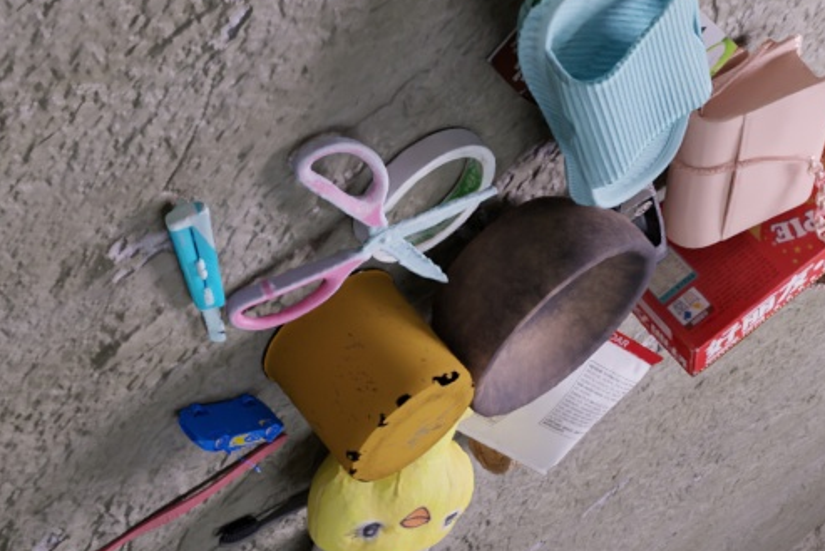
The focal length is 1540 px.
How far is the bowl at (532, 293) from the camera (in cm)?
101.6
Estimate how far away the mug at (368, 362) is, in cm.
96.2
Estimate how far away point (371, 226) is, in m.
0.852
